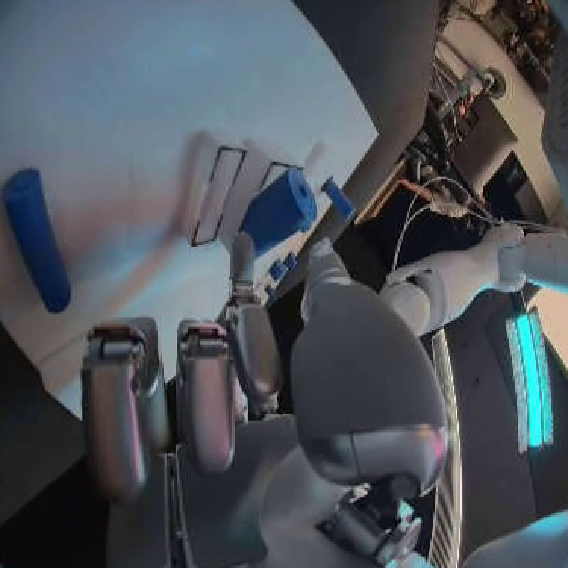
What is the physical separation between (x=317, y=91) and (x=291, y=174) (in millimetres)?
60

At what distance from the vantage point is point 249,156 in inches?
4.00

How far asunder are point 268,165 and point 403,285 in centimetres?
30.0

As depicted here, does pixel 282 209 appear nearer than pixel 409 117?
Yes

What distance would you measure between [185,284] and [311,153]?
5.65 inches

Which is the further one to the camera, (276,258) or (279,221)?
(276,258)

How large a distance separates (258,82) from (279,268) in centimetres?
21.4

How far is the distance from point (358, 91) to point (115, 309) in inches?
9.42

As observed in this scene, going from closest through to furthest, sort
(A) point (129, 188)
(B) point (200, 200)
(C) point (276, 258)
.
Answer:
(A) point (129, 188)
(B) point (200, 200)
(C) point (276, 258)

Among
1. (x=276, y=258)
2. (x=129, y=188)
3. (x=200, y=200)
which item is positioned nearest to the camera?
(x=129, y=188)

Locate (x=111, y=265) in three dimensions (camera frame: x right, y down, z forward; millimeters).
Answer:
(-93, -9, 87)

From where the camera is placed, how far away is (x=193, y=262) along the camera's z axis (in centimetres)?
15.0

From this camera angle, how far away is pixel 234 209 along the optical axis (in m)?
0.123

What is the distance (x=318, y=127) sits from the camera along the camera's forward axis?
15.1cm

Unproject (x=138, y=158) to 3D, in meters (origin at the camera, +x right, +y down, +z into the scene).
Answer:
(-0.060, -0.043, 0.067)

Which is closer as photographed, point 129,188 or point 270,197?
point 129,188

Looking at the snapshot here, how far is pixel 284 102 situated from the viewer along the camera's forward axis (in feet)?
0.349

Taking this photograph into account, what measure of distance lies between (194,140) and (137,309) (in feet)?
0.348

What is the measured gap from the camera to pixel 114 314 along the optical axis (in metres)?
0.109

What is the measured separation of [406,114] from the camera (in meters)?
0.296

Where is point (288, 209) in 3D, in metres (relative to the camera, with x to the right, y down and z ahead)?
(0.003, -0.034, 0.113)

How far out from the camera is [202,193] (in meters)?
0.099

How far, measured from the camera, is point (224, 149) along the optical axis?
8.7cm
